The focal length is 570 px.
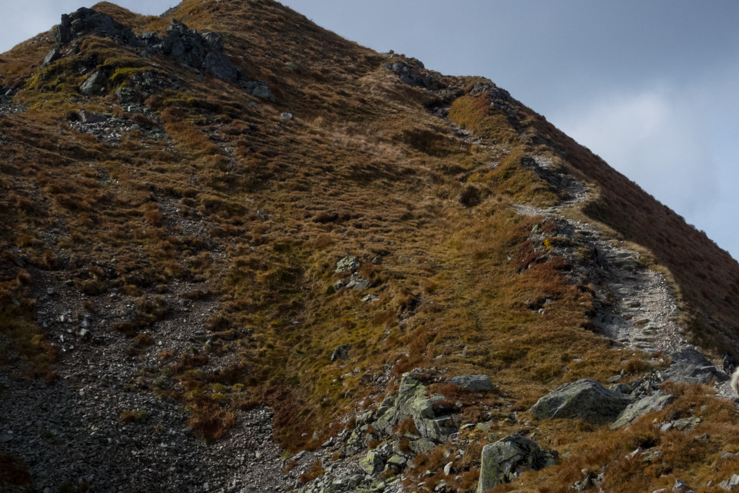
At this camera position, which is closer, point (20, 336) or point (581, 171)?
point (20, 336)

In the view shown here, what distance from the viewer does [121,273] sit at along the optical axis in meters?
36.4

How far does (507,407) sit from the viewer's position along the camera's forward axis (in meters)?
21.9

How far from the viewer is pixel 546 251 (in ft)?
116

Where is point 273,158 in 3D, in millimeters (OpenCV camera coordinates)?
(-9332, -8575, 56597)

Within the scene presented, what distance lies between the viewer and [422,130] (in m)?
67.3

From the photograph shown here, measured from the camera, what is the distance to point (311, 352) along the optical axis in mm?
32002

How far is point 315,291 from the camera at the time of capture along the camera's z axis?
3789cm

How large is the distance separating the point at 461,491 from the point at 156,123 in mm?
51731

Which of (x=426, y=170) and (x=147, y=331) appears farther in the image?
(x=426, y=170)

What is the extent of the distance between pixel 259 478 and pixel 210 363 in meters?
8.96

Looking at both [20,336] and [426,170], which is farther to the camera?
[426,170]

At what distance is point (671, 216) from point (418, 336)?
4482 centimetres

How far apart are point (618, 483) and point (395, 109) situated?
64111 millimetres

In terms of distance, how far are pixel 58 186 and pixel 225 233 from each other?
13.0 metres

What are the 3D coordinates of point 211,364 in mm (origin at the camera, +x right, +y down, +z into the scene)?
(-8481, 6352, 30803)

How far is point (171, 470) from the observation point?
23.8 meters

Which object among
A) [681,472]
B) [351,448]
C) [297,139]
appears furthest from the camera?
[297,139]

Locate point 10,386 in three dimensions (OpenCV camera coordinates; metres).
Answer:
(-16.10, 6.30, 25.87)

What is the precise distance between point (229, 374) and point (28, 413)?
9086 millimetres

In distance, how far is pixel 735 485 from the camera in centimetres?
1277

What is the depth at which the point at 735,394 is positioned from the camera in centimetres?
1797

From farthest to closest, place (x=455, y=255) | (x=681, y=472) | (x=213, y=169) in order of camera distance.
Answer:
1. (x=213, y=169)
2. (x=455, y=255)
3. (x=681, y=472)
